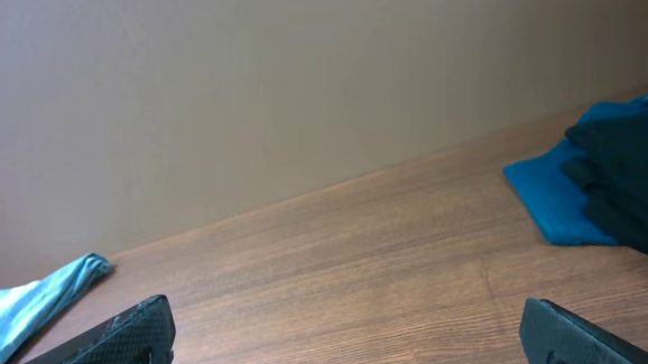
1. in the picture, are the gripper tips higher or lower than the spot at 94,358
higher
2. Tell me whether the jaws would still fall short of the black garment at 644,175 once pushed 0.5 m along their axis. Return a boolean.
false
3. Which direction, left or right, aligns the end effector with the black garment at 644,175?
right
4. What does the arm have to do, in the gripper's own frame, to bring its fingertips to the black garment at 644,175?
right: 0.247 m / down: 0.053 m / forward: 0.215 m
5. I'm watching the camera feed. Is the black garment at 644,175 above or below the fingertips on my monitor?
above
